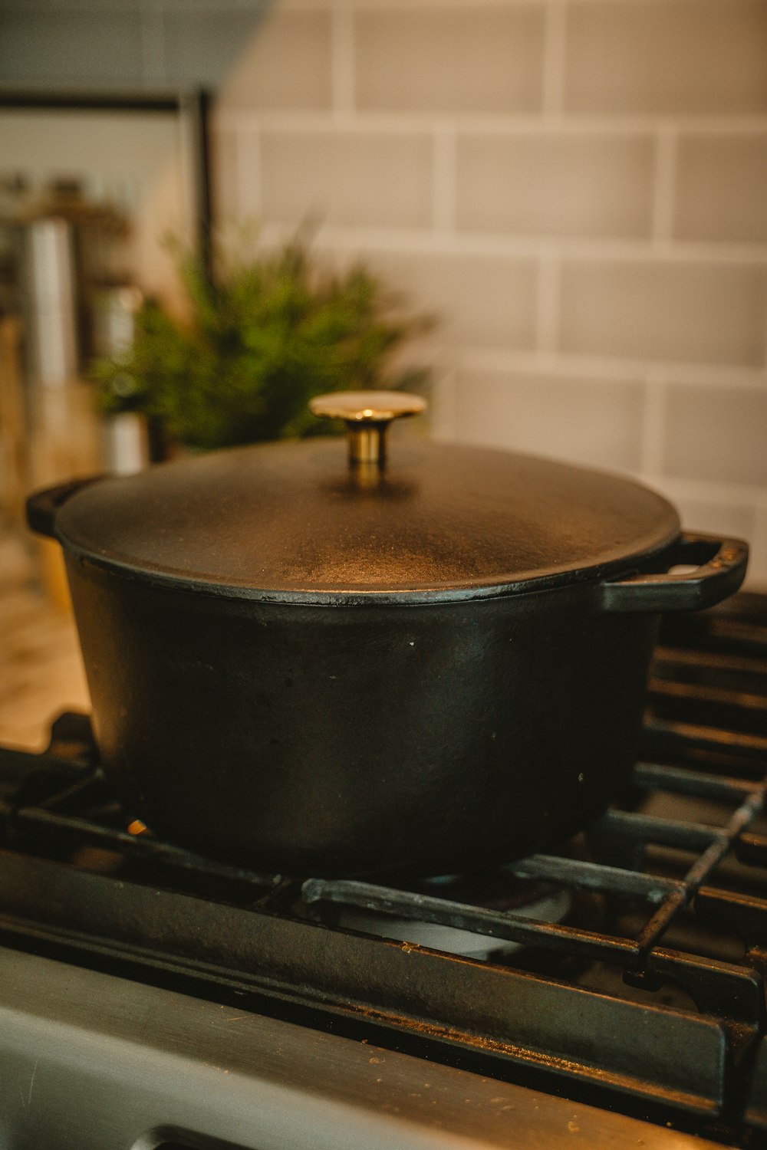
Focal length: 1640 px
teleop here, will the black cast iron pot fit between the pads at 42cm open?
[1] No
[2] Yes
2

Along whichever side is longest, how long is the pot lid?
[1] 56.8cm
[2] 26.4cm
2

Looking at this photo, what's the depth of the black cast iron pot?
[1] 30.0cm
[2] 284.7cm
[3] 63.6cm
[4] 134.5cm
3

